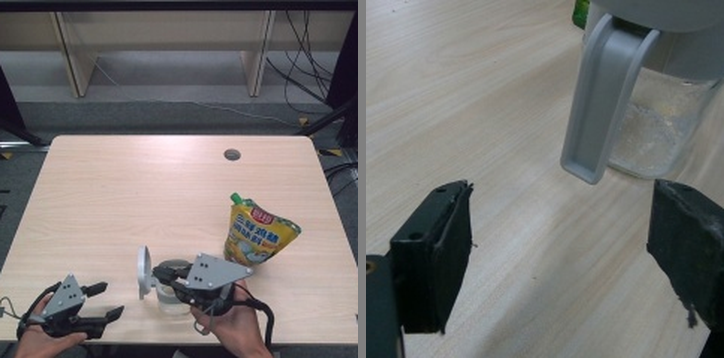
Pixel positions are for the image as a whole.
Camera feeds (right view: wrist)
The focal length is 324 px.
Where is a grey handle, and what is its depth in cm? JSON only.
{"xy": [601, 96], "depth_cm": 13.4}
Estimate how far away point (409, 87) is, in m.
0.235
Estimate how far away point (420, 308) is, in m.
0.069
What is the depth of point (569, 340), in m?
0.130
